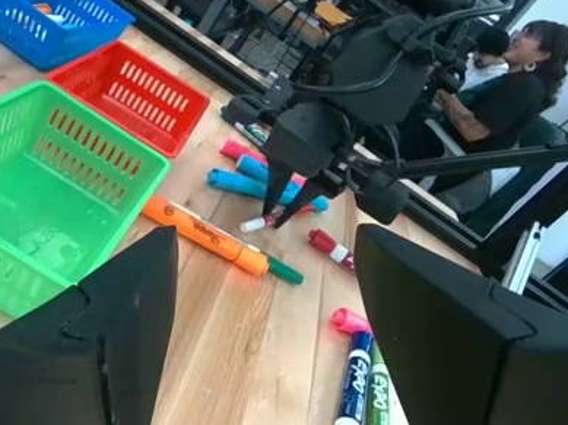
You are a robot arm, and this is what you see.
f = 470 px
Distance between end-effector fingertips and the blue marker at <357, 386>?
~27.5cm
